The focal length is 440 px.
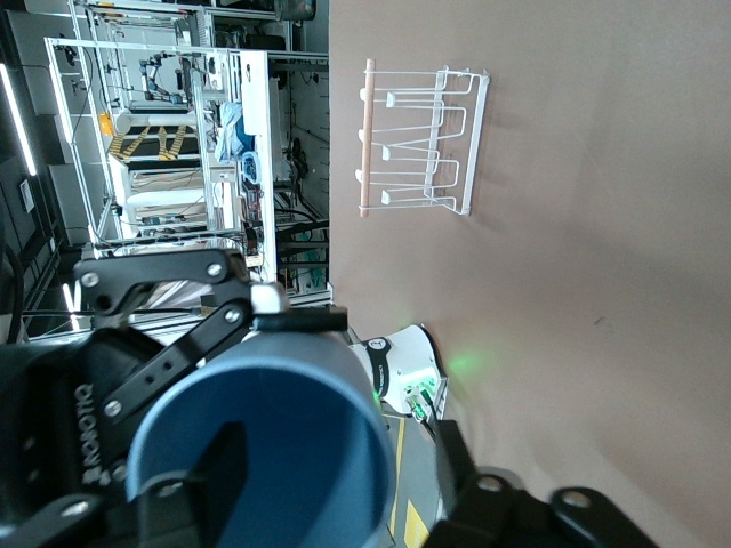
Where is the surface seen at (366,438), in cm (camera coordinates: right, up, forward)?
(-0.1, -6.3, 16.9)

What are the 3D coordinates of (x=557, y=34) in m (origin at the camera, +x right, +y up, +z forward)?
(0.242, 0.308, 0.559)

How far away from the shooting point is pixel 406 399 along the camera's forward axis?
0.939 meters

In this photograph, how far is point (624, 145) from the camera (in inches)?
19.55

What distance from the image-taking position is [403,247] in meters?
1.044

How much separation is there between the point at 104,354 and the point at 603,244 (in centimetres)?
53.7

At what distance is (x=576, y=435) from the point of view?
0.621 meters

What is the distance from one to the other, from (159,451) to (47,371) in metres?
0.082

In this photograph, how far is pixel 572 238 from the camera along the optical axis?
1.910ft

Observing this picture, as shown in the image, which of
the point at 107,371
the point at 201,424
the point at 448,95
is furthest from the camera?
the point at 448,95

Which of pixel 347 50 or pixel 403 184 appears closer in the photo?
pixel 403 184

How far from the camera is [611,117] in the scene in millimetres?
507

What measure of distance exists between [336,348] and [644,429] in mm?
517

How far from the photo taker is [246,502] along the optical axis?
161mm

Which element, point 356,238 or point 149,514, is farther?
point 356,238

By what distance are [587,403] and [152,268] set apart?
1.920 feet

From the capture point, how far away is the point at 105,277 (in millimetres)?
198
